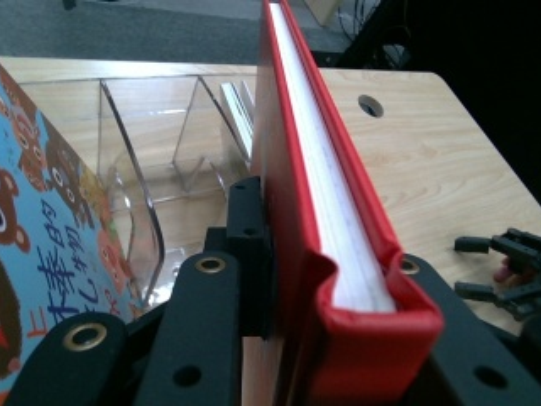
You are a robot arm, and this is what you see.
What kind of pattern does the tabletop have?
Light wood grain
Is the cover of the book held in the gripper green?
No, it's red.
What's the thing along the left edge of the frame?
It's a blue picture book with cartoon bears on the cover.
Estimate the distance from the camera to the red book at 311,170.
roughly 7.3 cm
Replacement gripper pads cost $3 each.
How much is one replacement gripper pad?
One replacement gripper pad costs $3.
